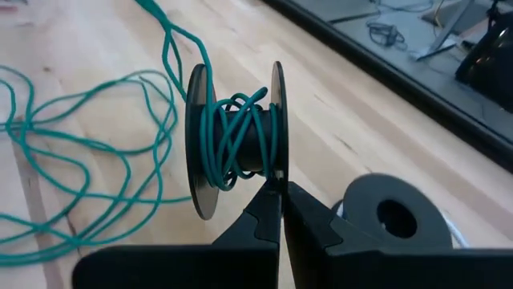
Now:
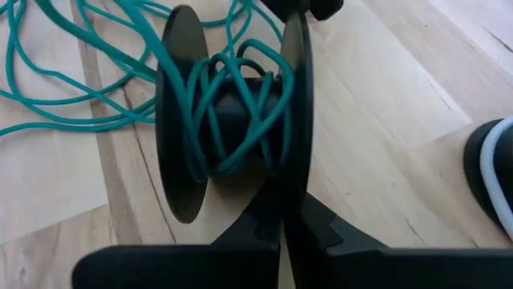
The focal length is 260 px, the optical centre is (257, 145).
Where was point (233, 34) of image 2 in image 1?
[159, 157]
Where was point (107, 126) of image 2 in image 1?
[54, 254]
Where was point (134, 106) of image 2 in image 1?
[77, 231]
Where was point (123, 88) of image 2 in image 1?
[67, 216]
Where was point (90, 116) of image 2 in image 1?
[36, 248]
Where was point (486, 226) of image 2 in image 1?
hidden
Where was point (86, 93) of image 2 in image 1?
[30, 228]
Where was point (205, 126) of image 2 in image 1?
moved
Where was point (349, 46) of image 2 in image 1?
hidden
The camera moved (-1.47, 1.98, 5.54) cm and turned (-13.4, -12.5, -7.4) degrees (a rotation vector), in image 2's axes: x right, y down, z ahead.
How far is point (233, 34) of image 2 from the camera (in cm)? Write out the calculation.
Match in image 1: (159, 157)
Lens distortion: small
With the camera's turn undone = (159, 157) rotated by (13.4, 12.5, 7.4) degrees = (222, 88)
Disparity in y = 88 - 34 = 54 px
Pixels from centre = 88 - 145 = -57 px
Depth = (focal length · move down - pixels from centre · move ahead) / disparity = (260 · 1.98 - (-57) · 5.54) / 54 = (514.8 - (-315.78)) / 54 = 830.58 / 54 = 15.4 cm
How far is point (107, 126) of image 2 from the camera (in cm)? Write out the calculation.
Match in image 1: (54, 254)
Lens distortion: small
With the camera's turn undone = (54, 254) rotated by (13.4, 12.5, 7.4) degrees = (134, 160)
Disparity in y = 160 - 126 = 34 px
Pixels from centre = 160 - 145 = 15 px
Depth = (focal length · move down - pixels from centre · move ahead) / disparity = (260 · 1.98 - 15 · 5.54) / 34 = (514.8 - 83.1) / 34 = 431.7 / 34 = 12.7 cm
